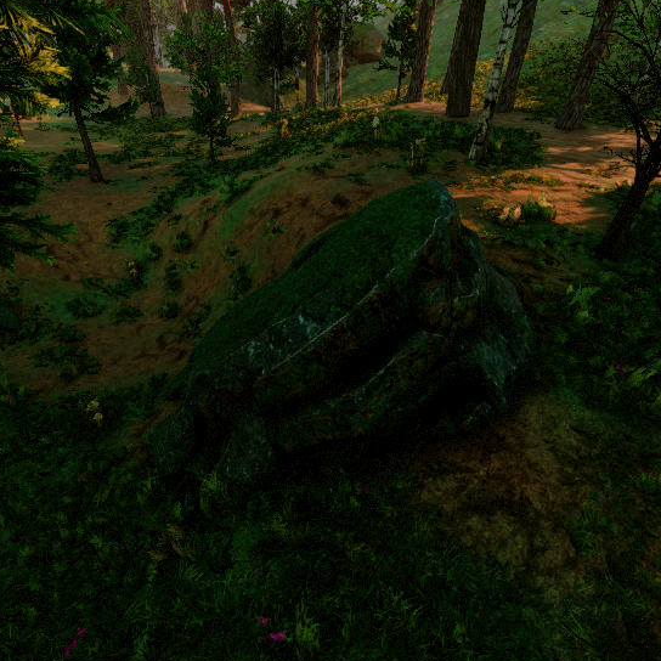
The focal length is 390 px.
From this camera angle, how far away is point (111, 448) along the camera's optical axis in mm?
7107

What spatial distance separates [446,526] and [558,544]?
0.84 m

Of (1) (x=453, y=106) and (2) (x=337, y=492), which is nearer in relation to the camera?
(2) (x=337, y=492)

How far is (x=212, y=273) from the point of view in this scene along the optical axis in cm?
1102

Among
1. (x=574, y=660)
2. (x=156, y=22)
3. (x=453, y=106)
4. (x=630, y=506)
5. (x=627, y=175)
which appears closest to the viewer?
(x=574, y=660)

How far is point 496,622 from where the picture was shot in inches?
104

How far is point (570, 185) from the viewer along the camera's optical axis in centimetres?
892

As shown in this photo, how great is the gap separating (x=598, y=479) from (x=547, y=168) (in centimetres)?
943

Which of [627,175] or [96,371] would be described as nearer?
[96,371]

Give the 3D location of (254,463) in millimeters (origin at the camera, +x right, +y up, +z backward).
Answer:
(-770, -1364, -4002)

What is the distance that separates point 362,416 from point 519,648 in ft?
6.34

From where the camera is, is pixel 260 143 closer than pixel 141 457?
No

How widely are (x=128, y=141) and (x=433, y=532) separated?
2819 centimetres

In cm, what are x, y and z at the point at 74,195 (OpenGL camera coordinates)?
(-1005, 533, -1597)

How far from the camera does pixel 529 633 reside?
2560 millimetres

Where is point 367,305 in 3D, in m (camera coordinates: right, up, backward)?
(0.31, 0.20, -3.19)

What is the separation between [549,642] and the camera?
250cm

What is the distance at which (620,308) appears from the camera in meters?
4.68

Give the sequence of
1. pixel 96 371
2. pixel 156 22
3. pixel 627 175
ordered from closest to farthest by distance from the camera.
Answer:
pixel 96 371 → pixel 627 175 → pixel 156 22

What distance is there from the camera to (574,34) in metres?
29.1

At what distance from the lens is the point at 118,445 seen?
713 centimetres

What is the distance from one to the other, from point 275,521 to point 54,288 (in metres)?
11.7

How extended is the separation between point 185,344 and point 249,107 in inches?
1429
